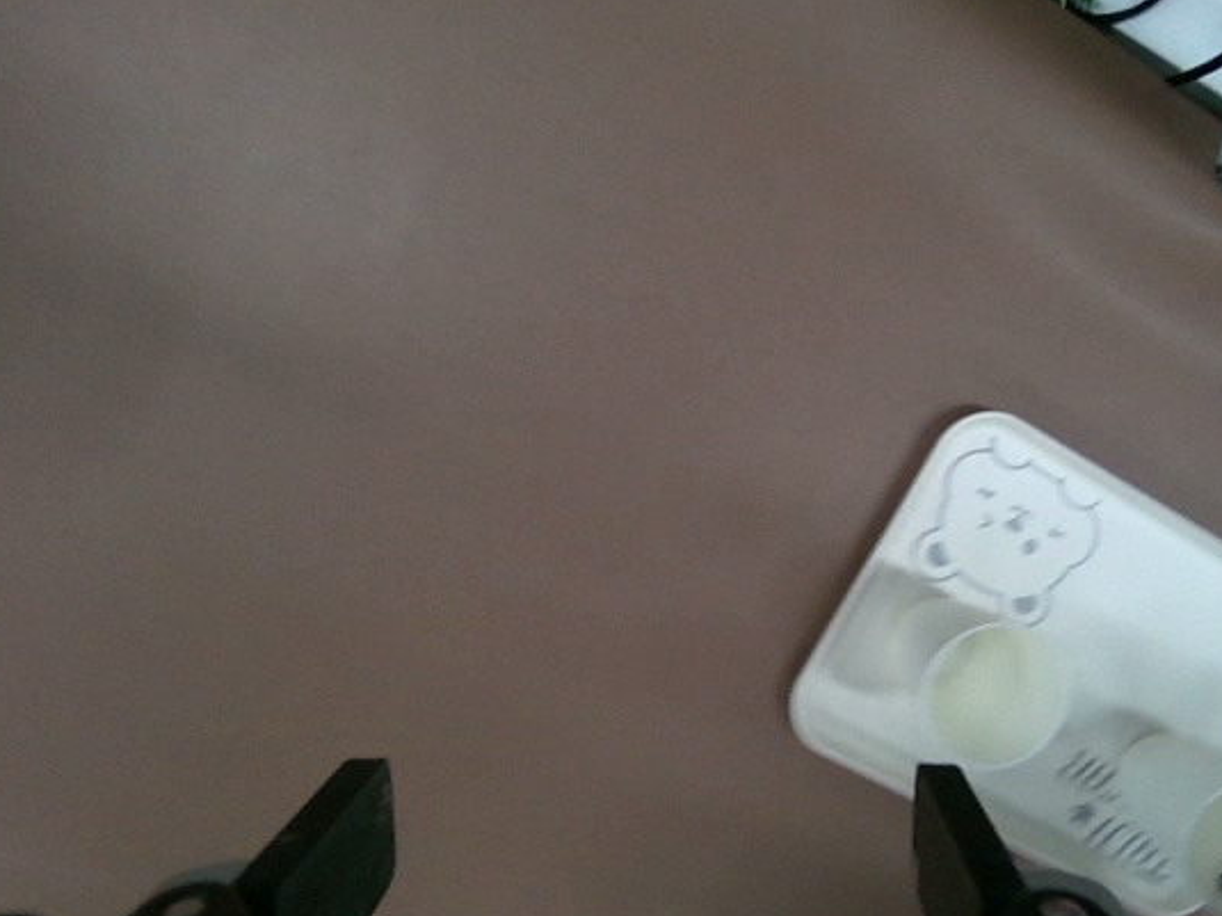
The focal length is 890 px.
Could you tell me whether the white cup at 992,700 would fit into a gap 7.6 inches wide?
Yep

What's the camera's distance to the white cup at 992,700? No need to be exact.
0.48 meters

